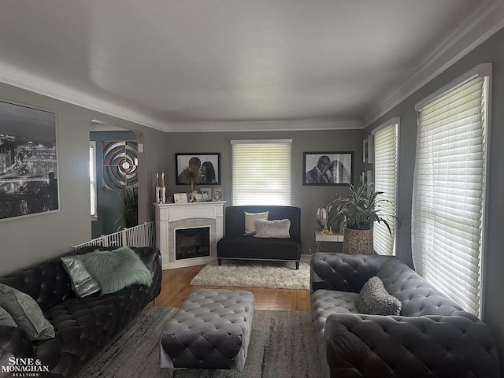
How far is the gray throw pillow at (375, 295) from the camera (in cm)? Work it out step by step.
Endpoints: (355, 303), (401, 303)
Real span ≈ 35.2 cm
Span in pixels = 401 − 355 = 46 px
Focal length ≈ 330 px
Depth = focal length × real span / span in pixels = 330 × 35.2 / 46 = 252.5 cm
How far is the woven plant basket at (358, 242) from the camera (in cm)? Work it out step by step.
Endpoints: (343, 241), (373, 241)
Real span ≈ 33.2 cm
Span in pixels = 373 − 343 = 30 px
Depth = focal length × real span / span in pixels = 330 × 33.2 / 30 = 365.2 cm
